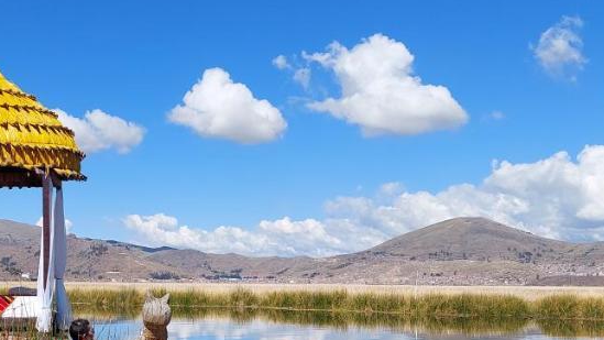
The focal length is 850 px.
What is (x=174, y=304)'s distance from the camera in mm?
34086

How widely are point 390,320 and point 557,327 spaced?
4933 mm

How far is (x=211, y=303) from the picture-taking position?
119 feet

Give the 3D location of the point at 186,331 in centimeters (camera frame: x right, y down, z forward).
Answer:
(-304, 429, 2222)

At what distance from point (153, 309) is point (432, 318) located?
22.1 meters

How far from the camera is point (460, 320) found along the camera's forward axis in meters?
28.2

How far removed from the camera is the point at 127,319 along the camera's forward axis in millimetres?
22931

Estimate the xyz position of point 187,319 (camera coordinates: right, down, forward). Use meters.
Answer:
(-3.71, 4.89, 27.40)

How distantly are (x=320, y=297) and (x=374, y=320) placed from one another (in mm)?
6030

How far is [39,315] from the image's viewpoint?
988 centimetres

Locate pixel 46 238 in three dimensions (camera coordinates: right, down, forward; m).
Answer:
(-3.16, 0.83, 10.25)

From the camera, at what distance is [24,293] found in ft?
40.4

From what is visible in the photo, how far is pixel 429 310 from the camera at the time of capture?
1184 inches

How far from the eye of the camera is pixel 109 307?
93.3 ft

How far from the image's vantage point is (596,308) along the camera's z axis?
97.4 feet

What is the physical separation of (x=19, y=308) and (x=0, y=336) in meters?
3.94
